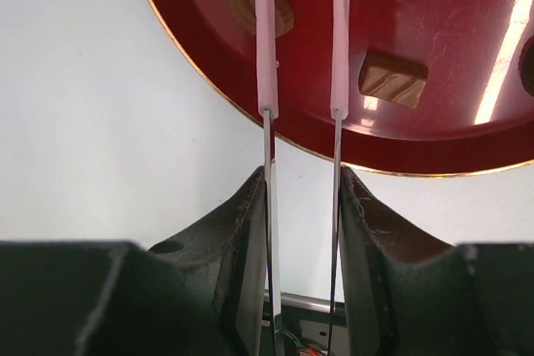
From the middle of the image, which direction, right or left, should a sideways sweep go so that it meets the red plate seen at <475, 122> on its way to the border?
Answer: right
If this image were projected onto a see-through screen, is the red plate seen at <475, 122> on the left or right for viewers on the projector's side?
Answer: right
